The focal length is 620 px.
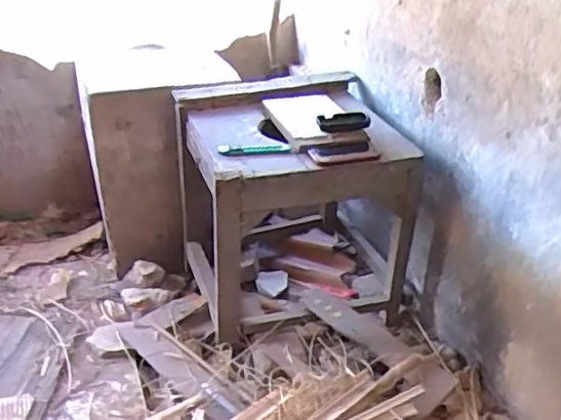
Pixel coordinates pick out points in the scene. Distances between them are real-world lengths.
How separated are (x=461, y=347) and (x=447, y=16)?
2.293 feet

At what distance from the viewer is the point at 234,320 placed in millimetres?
1535

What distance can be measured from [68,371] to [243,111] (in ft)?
2.262

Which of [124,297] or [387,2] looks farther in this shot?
[124,297]

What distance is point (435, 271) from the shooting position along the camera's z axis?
1415mm

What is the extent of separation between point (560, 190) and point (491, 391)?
499 mm

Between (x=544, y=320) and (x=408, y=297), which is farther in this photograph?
(x=408, y=297)

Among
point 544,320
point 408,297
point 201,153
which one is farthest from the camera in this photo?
point 408,297

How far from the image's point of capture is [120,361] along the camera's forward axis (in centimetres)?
133.3

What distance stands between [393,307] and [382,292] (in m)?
0.043

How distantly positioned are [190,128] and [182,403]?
0.605 meters

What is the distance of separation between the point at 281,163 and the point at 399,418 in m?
0.524

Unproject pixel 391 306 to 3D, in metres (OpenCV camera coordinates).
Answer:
(0.253, 0.221, 1.416)

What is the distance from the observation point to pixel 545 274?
104.2cm

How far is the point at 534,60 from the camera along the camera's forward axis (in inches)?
38.23

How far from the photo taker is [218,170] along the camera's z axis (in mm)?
1214

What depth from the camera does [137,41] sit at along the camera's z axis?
202.2 cm

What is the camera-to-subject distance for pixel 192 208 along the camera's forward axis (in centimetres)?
158.4

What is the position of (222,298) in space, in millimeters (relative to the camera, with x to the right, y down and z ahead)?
(-147, 224, 1578)

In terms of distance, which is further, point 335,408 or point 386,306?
point 386,306

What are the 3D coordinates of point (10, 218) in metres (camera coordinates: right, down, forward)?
(-0.838, 0.027, 1.967)

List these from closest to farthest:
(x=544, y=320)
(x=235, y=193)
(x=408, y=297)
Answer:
(x=544, y=320) < (x=235, y=193) < (x=408, y=297)

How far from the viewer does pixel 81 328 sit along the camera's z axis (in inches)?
57.60
